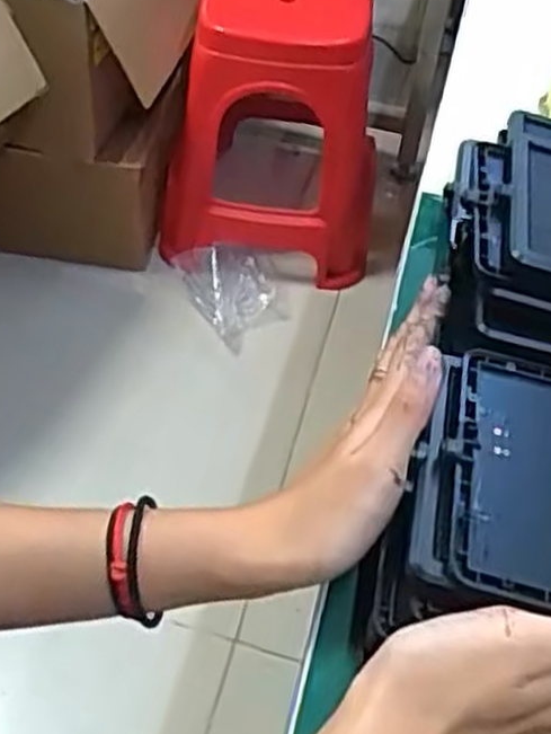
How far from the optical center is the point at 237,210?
1.49m

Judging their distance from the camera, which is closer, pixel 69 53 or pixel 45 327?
pixel 69 53

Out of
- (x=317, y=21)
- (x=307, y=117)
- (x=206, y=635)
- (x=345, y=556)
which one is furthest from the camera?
(x=307, y=117)

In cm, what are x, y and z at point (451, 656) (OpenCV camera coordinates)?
(6.1, 9.9, 33.2)

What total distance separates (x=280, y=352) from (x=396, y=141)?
1.863 feet

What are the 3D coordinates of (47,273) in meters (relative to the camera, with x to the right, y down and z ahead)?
(-0.407, -0.168, 1.573)

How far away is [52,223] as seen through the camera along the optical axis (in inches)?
59.27

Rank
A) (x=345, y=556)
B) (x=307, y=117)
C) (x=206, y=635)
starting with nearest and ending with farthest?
1. (x=345, y=556)
2. (x=206, y=635)
3. (x=307, y=117)

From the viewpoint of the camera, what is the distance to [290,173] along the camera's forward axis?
191.7 cm

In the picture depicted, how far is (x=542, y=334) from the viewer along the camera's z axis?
0.45m

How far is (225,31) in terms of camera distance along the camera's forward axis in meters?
1.30

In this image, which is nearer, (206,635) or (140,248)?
(206,635)

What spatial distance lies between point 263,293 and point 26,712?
2.387ft

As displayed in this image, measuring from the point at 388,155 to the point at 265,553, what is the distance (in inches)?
60.67

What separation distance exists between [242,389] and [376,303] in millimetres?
282

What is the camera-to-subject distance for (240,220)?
4.935ft

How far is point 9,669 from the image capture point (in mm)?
1133

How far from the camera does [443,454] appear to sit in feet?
1.29

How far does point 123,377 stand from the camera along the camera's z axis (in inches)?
60.48

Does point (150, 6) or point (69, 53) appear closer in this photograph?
point (69, 53)

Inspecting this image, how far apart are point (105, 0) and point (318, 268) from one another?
23.66 inches

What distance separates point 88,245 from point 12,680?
2.318 ft

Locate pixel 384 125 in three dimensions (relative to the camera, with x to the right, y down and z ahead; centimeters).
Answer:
(22.3, -48.8, 174.8)
